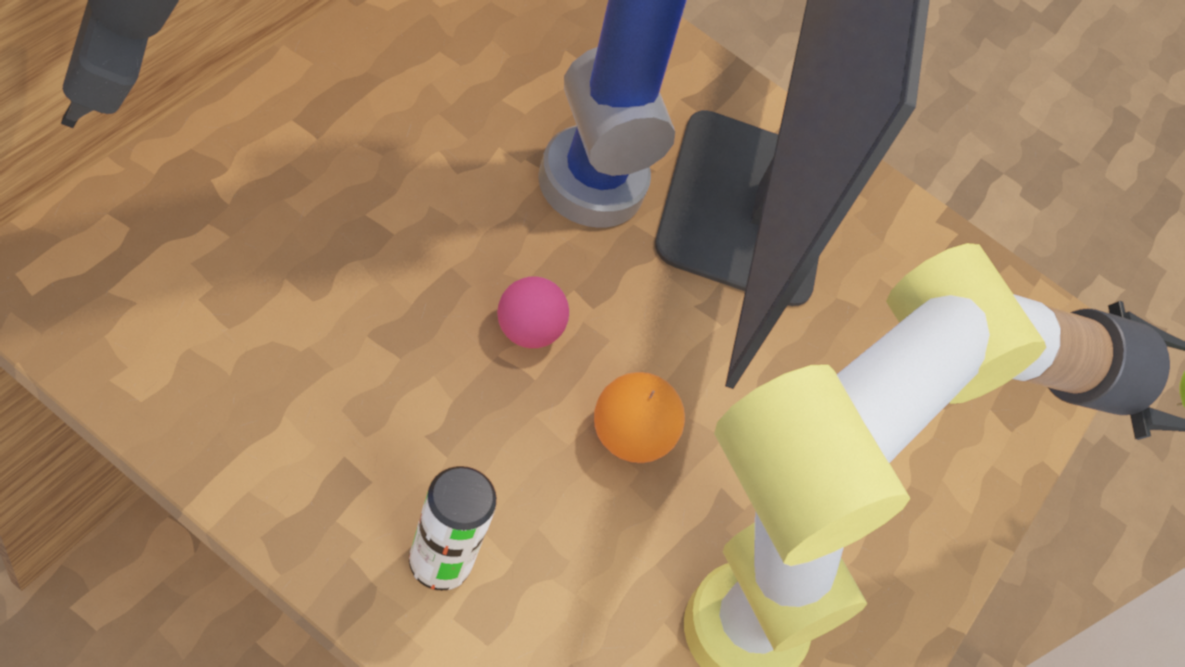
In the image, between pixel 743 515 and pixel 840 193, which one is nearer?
pixel 840 193

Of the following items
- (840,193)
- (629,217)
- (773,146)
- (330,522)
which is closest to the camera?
(840,193)

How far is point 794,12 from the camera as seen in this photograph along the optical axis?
104.25 inches

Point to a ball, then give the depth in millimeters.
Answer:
(533, 312), 1169 millimeters

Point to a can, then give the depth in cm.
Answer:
(452,527), 96.6 cm

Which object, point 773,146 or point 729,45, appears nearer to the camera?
point 773,146

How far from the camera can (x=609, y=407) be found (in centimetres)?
113.6

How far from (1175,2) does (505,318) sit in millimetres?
2395

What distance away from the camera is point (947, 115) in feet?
8.497

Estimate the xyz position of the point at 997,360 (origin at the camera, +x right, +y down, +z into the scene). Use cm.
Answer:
(28.2, 1.9, 90.1)

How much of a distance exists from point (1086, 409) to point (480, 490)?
0.691 meters

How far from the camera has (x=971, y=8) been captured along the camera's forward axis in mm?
2785

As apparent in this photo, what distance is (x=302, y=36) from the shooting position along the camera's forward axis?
1.360 m

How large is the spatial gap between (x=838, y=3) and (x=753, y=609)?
1.845ft

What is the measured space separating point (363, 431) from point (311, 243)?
0.204m

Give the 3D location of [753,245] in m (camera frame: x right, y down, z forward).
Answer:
(0.166, -0.091, 1.337)

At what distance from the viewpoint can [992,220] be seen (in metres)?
2.464

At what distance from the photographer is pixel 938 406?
83.2 cm

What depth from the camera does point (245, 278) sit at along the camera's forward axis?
119.0cm
